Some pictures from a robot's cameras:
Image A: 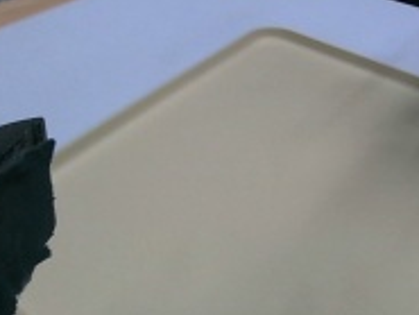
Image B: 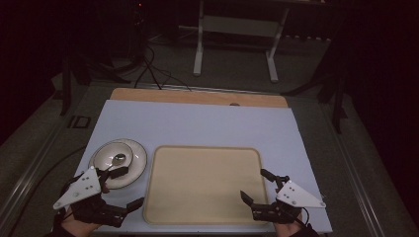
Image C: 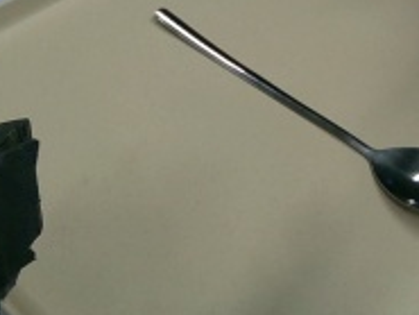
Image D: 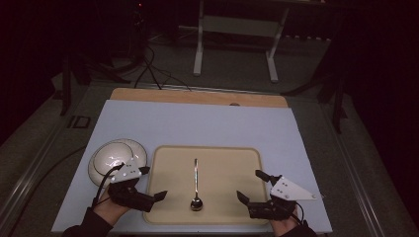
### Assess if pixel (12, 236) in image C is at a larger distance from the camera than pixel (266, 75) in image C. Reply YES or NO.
NO

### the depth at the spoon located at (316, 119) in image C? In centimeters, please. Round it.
Approximately 24 centimeters

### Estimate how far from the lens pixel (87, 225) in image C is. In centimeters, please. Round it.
Approximately 19 centimeters

